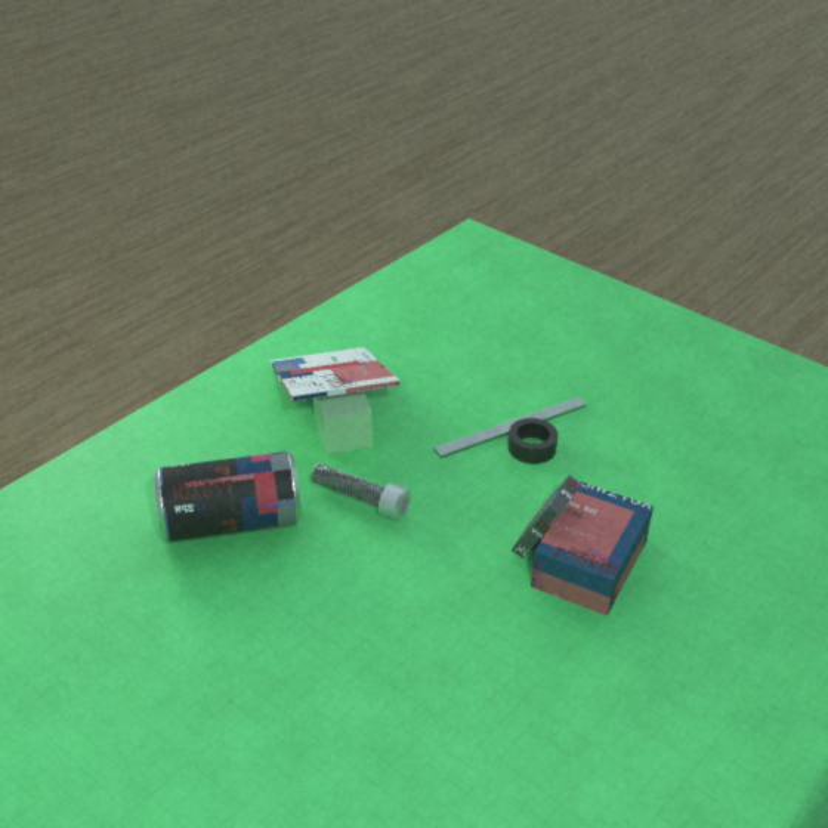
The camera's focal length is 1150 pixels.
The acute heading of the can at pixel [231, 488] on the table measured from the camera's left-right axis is 12 degrees.
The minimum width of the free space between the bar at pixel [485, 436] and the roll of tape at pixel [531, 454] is 0.005 m.
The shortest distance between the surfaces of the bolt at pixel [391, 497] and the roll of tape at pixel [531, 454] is 0.123 m.
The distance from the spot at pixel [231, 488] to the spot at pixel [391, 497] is 0.143 m.
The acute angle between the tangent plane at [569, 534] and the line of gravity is 90 degrees.
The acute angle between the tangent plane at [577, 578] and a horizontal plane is 90 degrees.
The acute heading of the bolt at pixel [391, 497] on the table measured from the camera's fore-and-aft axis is 62 degrees.
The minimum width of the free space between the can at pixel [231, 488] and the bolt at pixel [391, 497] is 0.017 m.
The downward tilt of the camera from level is 38 degrees.
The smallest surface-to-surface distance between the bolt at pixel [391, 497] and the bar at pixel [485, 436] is 0.075 m.
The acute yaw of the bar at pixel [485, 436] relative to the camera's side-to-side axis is 29 degrees.
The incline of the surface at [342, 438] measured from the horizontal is 90 degrees.
